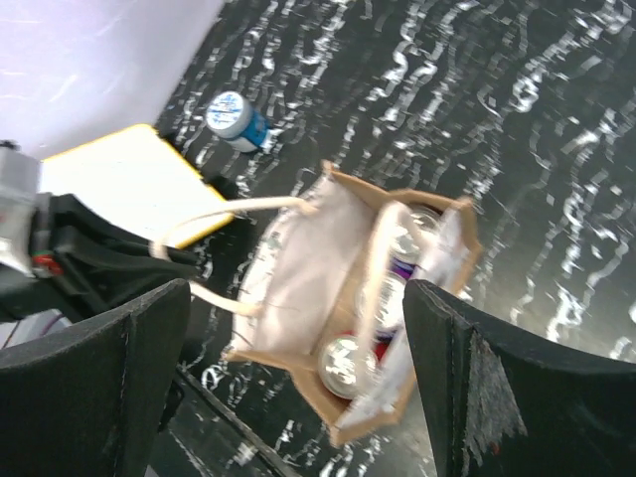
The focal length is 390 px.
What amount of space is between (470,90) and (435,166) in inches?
4.19

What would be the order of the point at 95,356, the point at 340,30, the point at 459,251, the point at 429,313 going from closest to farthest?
the point at 95,356 < the point at 429,313 < the point at 459,251 < the point at 340,30

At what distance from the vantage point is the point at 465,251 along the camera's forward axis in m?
0.392

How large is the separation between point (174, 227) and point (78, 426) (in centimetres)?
26.4

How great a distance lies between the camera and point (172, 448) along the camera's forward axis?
1.737 ft

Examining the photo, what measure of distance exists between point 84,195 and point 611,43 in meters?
0.703

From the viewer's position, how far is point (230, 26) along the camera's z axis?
2.286 feet

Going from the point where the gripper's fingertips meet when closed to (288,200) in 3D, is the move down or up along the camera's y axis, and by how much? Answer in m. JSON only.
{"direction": "up", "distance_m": 0.055}

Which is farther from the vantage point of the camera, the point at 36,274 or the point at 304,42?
the point at 304,42

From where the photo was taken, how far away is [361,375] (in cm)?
26.4

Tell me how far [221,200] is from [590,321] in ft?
1.534

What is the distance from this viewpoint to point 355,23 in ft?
1.919

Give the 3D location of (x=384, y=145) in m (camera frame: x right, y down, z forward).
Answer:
(0.086, -0.127, 0.514)

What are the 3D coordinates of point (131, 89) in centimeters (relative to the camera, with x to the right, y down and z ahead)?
(-33.0, -26.8, 68.2)

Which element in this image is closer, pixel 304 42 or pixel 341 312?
pixel 341 312

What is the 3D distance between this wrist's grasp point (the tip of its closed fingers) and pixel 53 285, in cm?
22.0

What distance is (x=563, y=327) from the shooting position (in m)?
0.384

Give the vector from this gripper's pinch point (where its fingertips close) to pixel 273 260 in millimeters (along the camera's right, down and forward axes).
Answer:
(-36, 1, 235)

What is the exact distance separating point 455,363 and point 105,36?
0.727 metres

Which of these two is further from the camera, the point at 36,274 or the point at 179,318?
the point at 36,274

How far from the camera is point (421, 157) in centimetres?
48.9

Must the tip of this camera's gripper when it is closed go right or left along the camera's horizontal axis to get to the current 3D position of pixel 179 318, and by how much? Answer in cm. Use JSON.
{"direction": "left", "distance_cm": 4.1}

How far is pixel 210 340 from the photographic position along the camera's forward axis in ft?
1.799

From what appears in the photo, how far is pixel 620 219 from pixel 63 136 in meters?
0.780

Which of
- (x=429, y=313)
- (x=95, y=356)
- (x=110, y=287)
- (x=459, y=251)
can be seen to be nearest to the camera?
(x=95, y=356)

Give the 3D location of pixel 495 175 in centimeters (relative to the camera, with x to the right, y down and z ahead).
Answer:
(20.3, -7.7, 44.7)

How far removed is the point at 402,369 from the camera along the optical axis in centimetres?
33.2
